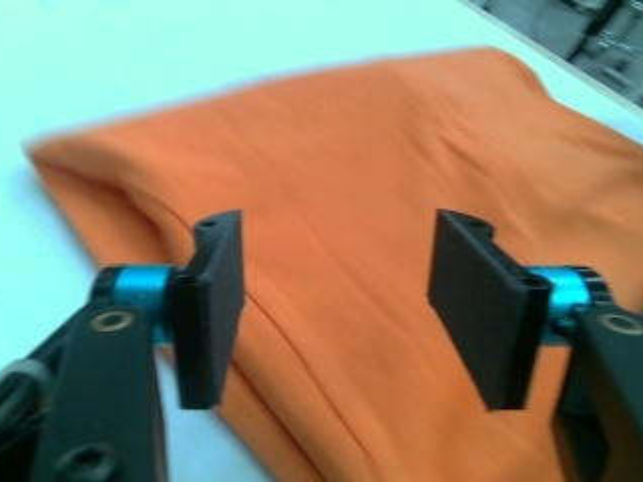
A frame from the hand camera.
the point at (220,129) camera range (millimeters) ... 235
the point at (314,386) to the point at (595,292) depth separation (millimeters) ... 76
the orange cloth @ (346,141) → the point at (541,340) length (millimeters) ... 206
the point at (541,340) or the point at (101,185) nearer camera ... point at (541,340)
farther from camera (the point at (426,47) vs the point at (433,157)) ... point at (426,47)
